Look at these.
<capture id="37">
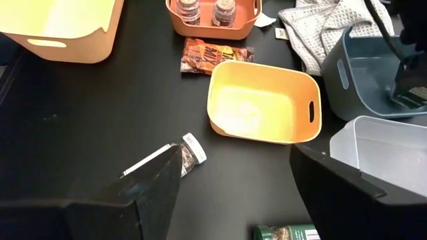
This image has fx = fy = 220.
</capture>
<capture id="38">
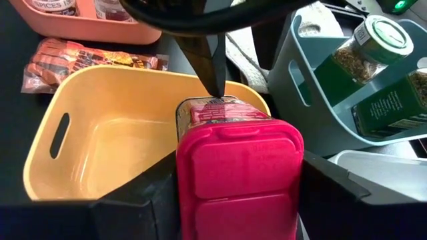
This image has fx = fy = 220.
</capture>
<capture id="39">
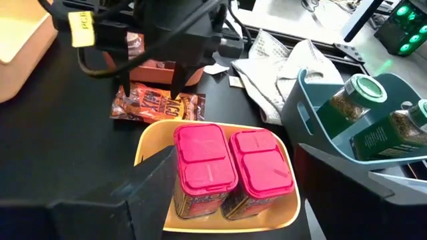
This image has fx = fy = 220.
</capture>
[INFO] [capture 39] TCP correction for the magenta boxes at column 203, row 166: Left by 0.02 meters / down by 0.04 meters.
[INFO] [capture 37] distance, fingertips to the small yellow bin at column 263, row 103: 0.26 meters.
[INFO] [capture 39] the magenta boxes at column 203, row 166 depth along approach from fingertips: 0.06 meters.
